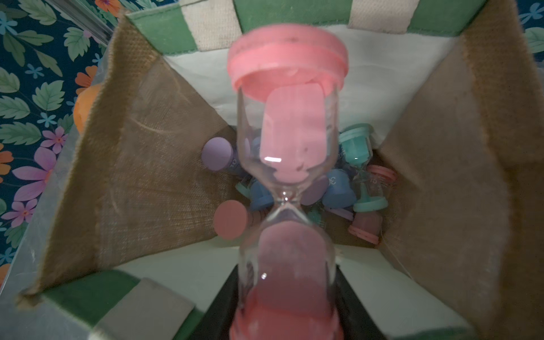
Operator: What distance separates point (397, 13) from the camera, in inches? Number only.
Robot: 4.6
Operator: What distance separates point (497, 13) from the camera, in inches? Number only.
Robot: 3.8
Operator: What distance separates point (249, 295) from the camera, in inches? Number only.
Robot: 2.6
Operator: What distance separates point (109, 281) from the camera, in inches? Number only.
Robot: 4.7
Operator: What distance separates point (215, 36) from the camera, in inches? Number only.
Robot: 5.5
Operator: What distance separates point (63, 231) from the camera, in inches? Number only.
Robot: 4.2
